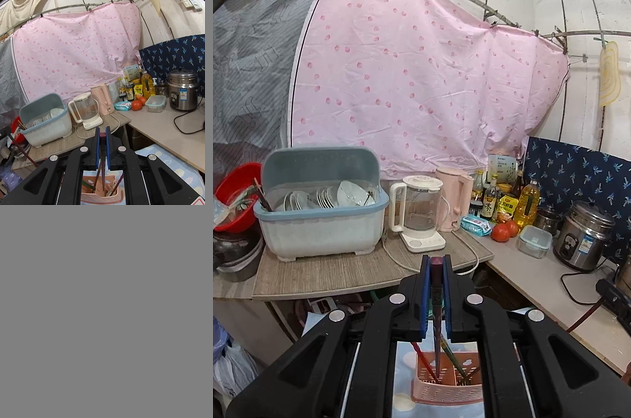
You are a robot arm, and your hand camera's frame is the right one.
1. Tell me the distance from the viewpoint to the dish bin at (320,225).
Measured from the camera, the dish bin at (320,225) is 476 mm away.
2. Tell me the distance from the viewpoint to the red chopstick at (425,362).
Measured from the camera, the red chopstick at (425,362) is 254 mm away.
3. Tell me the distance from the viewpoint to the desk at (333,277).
Measured from the camera, the desk at (333,277) is 490 mm away.
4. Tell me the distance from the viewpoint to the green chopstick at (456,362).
Measured from the camera, the green chopstick at (456,362) is 251 mm away.
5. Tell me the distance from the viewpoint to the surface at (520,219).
Measured from the camera, the surface at (520,219) is 896 mm away.
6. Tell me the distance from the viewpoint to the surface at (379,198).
Measured from the camera, the surface at (379,198) is 583 mm away.
